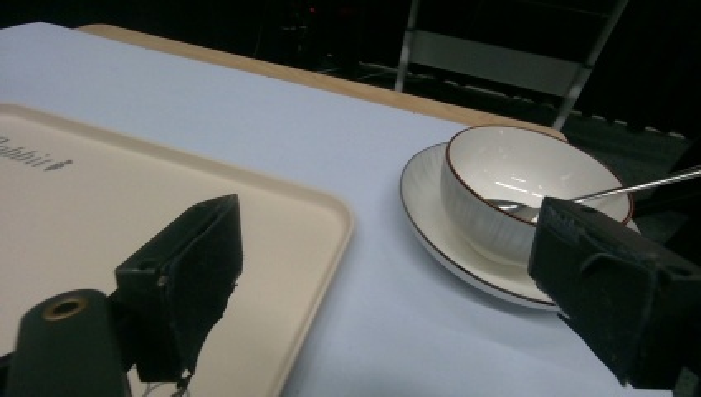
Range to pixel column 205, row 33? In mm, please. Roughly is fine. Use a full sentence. The z-distance from the camera to pixel column 205, row 33 is 1476 millimeters.
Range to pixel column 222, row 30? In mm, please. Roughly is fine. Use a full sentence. The z-distance from the camera to pixel column 222, row 30 is 1483 millimeters.
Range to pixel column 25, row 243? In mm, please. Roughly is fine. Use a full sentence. The z-distance from the camera to pixel column 25, row 243 is 234 millimeters.
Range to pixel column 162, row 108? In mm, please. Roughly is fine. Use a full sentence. The z-distance from the camera to pixel column 162, row 108 is 391 millimeters.
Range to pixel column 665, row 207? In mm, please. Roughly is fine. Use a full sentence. The z-distance from the camera to pixel column 665, row 207 is 1130 millimeters.
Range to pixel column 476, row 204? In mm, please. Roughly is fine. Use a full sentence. The z-distance from the camera to pixel column 476, row 204 is 207 millimeters.
